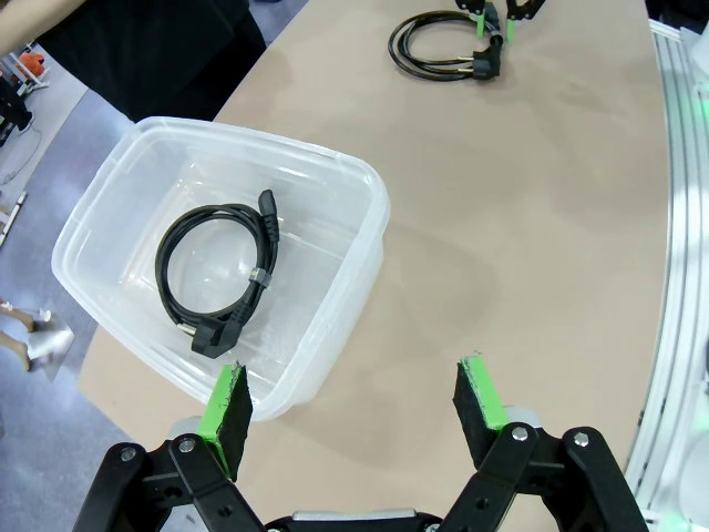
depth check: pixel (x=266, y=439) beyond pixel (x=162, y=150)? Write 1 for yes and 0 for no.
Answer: 0
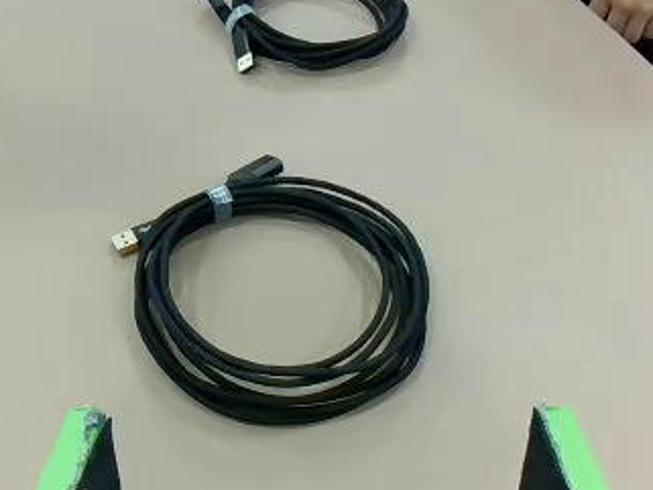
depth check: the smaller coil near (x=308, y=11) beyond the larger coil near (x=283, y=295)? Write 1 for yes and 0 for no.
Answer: 1
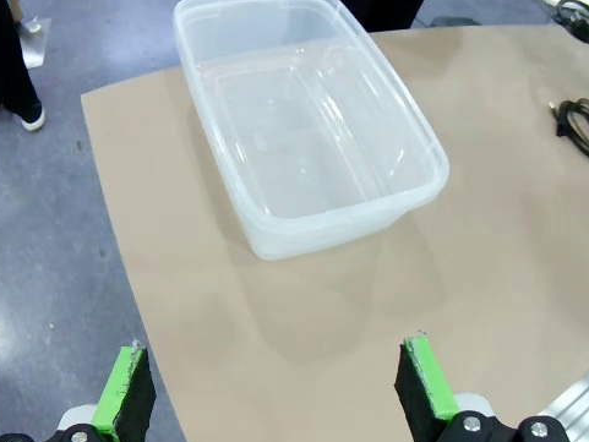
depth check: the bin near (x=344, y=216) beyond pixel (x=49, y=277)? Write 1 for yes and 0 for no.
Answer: 0
